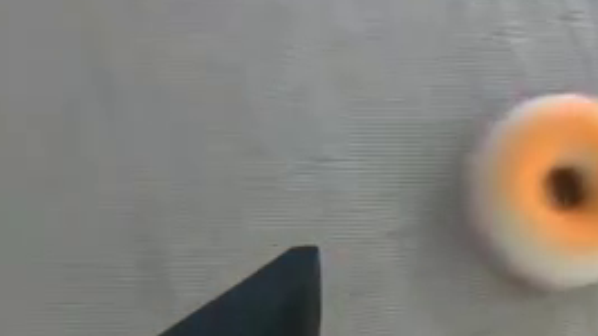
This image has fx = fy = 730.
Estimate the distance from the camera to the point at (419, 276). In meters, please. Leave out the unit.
0.187
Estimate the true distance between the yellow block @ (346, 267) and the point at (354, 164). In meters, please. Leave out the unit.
not in the image
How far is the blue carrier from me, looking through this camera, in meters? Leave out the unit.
no blue carrier in this image
